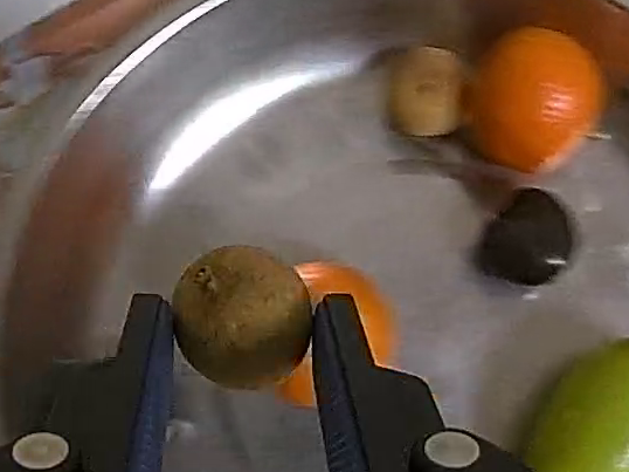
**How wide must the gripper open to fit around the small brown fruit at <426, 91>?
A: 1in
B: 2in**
A

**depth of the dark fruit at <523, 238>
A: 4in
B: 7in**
B

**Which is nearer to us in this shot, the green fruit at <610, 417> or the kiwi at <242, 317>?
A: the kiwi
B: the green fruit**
A

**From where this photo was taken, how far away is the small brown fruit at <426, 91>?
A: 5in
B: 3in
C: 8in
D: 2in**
C

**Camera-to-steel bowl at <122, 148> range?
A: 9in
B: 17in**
A

